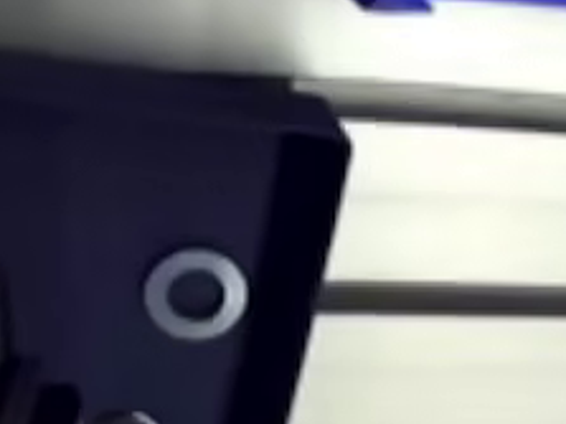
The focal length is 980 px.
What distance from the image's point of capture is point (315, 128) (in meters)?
0.187

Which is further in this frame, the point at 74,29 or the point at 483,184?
the point at 483,184

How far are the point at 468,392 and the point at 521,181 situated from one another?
0.198 feet

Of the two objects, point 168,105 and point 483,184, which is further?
point 483,184

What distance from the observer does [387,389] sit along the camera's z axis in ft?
0.825

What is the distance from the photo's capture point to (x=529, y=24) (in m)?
0.216

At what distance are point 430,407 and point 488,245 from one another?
0.048 m

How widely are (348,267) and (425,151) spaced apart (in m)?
0.034

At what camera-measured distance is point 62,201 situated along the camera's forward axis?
0.213m

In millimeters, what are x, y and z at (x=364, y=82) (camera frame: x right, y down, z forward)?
(19, -30, 223)

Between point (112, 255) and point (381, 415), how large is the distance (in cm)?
8.6

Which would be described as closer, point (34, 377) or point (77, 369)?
point (34, 377)

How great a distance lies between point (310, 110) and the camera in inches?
7.81

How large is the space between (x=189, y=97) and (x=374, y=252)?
0.067 m

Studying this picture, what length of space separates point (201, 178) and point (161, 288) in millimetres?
27

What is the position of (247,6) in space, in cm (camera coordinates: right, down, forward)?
(-0.7, -4.5, 20.8)

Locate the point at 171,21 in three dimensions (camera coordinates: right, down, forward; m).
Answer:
(-0.024, -0.041, 0.207)

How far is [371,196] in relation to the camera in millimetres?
229

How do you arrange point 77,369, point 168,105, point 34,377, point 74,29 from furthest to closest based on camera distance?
1. point 77,369
2. point 74,29
3. point 168,105
4. point 34,377

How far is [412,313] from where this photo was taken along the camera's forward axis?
244 mm

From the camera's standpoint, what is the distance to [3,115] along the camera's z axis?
8.01 inches

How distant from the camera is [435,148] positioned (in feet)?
0.743

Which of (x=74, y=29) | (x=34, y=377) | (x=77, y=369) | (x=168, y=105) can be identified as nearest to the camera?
(x=34, y=377)
